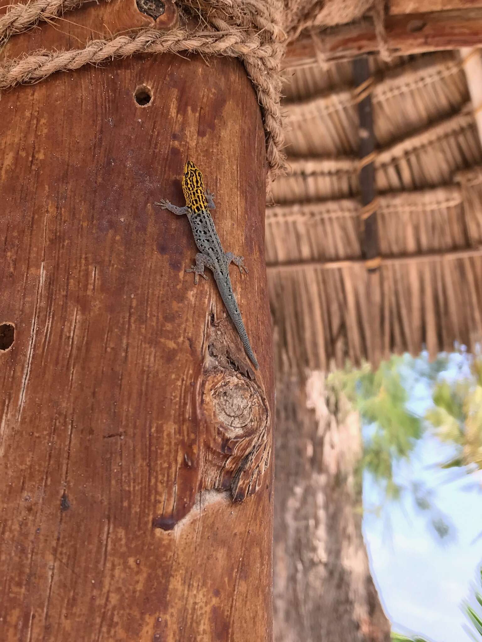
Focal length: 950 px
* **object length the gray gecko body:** 7.7 cm
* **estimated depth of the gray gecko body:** 33.7 cm
